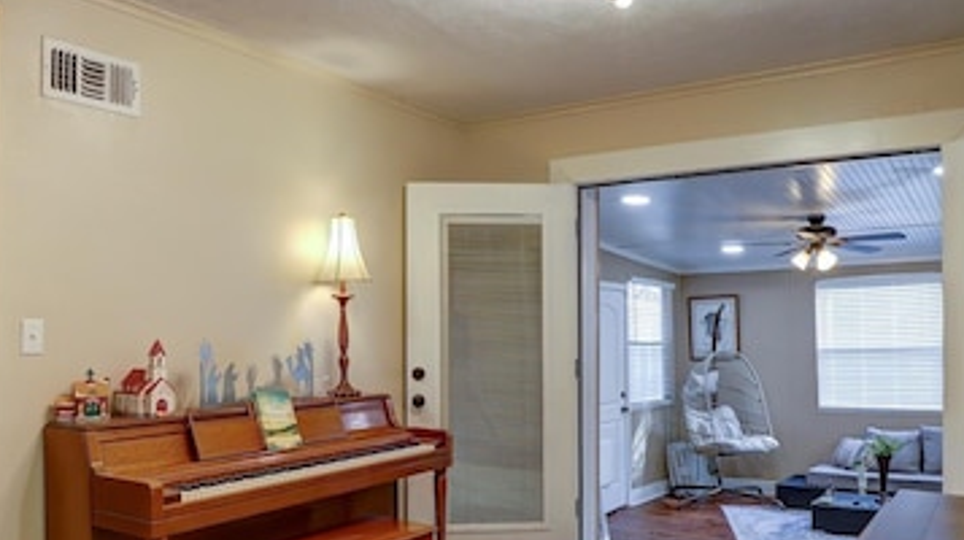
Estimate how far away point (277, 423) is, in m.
3.186
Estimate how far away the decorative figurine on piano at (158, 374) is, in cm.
292.4
